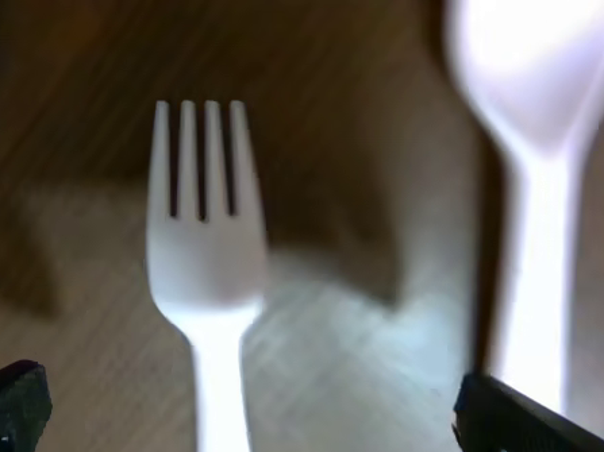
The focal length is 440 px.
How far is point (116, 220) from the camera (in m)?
0.10
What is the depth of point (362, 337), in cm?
11.5
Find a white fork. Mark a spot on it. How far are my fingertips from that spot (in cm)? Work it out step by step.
Where the fingertips would meet: pixel (247, 401), depth ≈ 9.5 cm
White fork: pixel (206, 270), depth ≈ 9.5 cm
Forward = object depth - fingertip depth = 9.5 - 9.5 = 0.0 cm
Right of the fingertips ≈ -0.9 cm
Down from the fingertips ≈ -2.8 cm
Distance = √(forward² + right² + down²) = √(0.0² + (-0.9)² + (-2.8)²) = 2.9 cm
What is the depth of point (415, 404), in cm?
12.3
